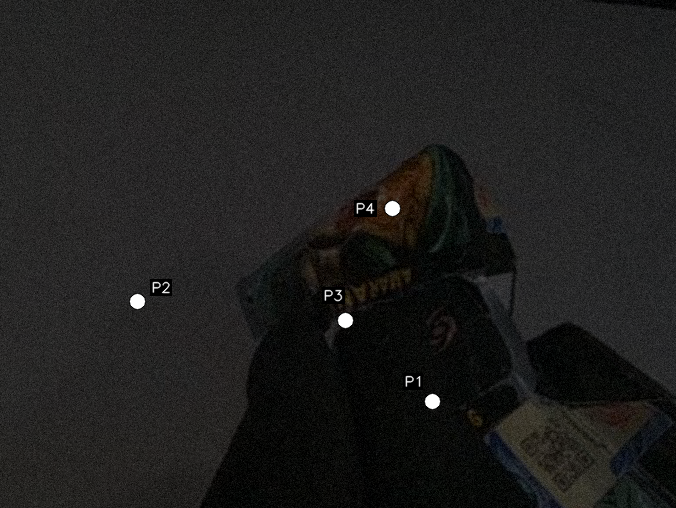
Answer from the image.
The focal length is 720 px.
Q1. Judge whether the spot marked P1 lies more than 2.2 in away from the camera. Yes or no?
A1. Yes.

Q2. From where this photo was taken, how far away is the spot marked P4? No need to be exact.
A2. 5 in.

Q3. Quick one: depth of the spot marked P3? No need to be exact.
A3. 4 in.

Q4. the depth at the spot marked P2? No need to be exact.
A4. 8 in.

